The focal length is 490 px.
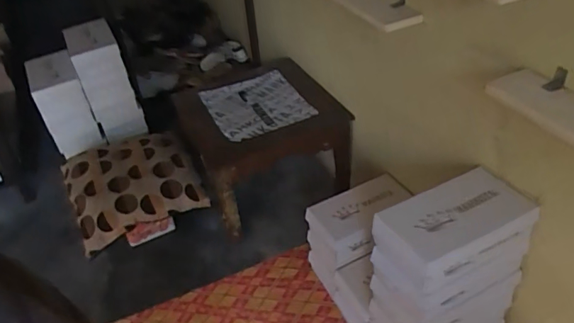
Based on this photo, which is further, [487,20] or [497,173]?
[497,173]

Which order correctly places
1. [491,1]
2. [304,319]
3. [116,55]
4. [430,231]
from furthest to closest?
[116,55], [304,319], [430,231], [491,1]

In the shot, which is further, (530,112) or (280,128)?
(280,128)

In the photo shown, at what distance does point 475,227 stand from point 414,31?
0.462 metres

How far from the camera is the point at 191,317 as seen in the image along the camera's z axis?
1.463m

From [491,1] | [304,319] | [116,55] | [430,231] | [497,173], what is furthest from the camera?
[116,55]

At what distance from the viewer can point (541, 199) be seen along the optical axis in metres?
0.996

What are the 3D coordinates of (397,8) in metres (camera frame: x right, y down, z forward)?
(0.259, -0.359, 1.140)

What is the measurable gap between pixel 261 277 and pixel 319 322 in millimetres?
244

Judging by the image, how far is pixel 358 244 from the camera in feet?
4.314

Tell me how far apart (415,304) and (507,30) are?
0.567 meters

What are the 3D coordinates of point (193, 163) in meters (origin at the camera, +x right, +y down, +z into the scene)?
(-0.309, 0.006, 1.595)

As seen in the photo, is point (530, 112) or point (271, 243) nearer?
point (530, 112)

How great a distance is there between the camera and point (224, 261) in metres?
1.637

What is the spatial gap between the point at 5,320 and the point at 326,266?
1264 millimetres

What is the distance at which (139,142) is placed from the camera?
1671 mm

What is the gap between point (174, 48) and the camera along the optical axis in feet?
7.187

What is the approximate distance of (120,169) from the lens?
153.6 cm

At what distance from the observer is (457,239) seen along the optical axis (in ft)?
3.065

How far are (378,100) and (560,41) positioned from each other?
56.5cm

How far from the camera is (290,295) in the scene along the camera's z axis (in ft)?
4.971

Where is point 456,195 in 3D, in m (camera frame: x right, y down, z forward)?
(0.354, 0.072, 1.016)

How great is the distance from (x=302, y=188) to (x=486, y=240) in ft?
2.805
